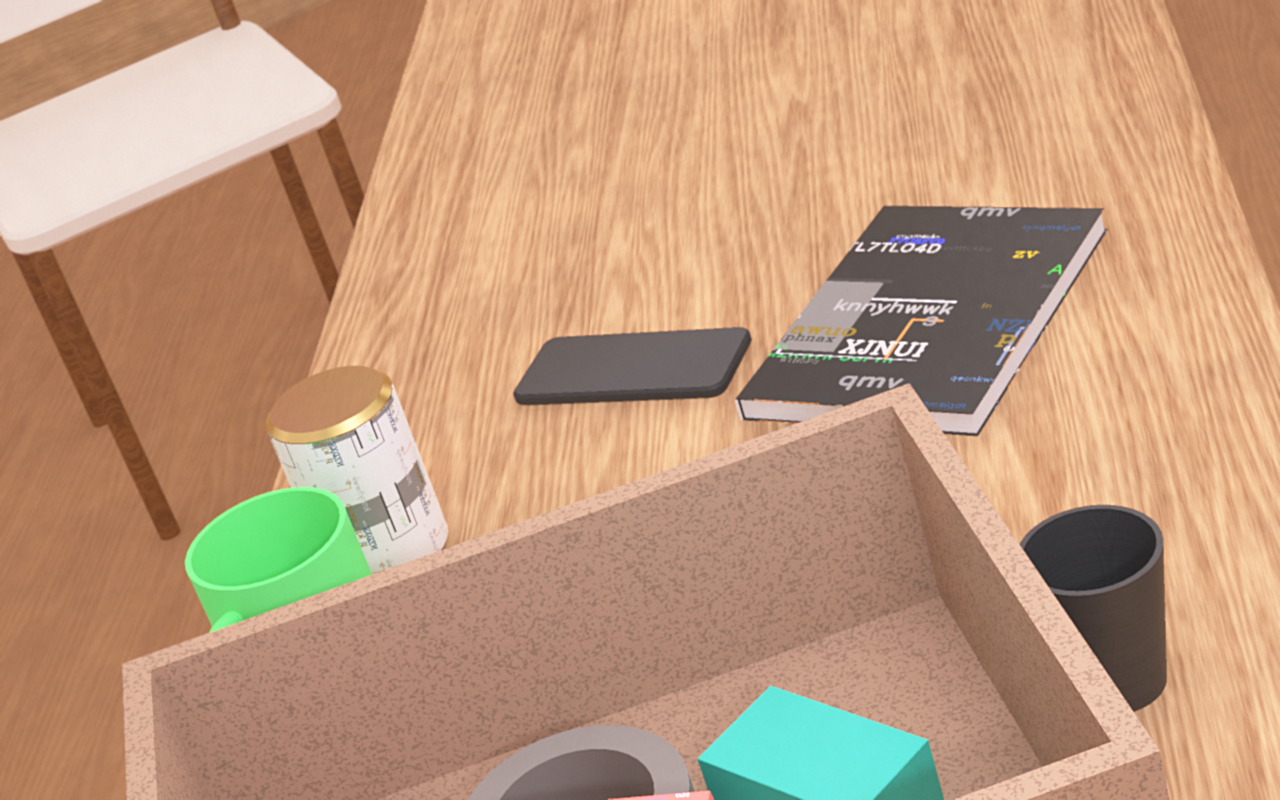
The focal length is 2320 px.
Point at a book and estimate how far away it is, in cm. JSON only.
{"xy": [928, 313], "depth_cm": 137.6}
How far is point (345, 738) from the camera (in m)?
1.131
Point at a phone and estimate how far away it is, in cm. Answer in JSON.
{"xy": [634, 367], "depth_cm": 143.1}
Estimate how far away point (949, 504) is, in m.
1.045
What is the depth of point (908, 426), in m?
1.090
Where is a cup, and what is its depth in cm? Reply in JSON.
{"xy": [1118, 609], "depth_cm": 102.2}
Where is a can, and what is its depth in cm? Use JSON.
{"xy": [360, 461], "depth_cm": 126.9}
